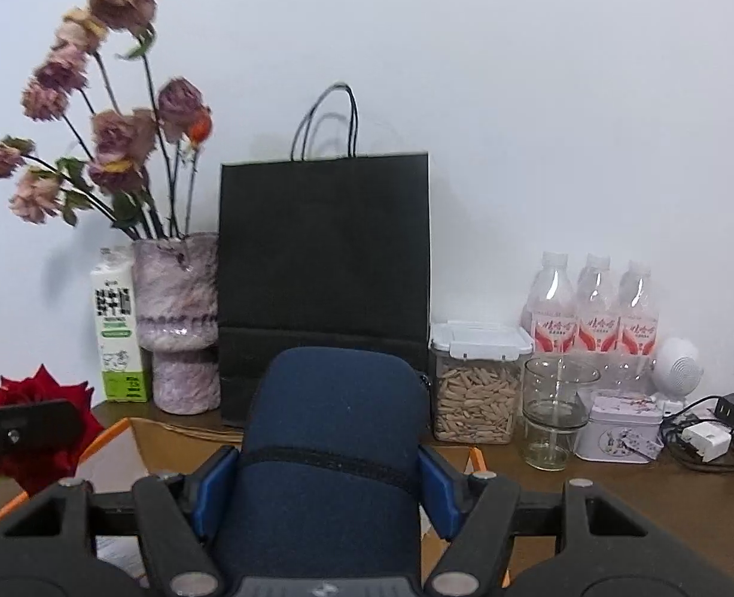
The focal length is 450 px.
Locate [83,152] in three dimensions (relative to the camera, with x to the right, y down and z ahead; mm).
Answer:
(-493, -277, 646)

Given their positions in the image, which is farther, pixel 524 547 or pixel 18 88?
pixel 18 88

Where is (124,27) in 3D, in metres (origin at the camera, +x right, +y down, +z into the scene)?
(-0.225, -0.274, 0.327)

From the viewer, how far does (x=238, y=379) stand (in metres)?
0.526

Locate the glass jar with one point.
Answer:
(556, 414)

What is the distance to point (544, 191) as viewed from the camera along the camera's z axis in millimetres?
539

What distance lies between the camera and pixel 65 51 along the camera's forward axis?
0.354 m

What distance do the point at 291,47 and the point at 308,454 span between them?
0.607 meters

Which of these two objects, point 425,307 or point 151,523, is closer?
point 151,523

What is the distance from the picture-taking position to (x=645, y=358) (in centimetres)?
49.5

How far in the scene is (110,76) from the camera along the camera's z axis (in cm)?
61.2

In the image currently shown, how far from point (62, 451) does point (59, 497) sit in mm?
105

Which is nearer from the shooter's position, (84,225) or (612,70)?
(612,70)

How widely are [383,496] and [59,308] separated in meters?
0.842

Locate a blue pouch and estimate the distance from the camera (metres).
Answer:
(331, 444), 0.122 metres

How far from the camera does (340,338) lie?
0.498m

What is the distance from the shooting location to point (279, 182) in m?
0.492

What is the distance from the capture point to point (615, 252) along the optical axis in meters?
0.532

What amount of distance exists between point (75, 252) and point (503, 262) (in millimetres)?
715
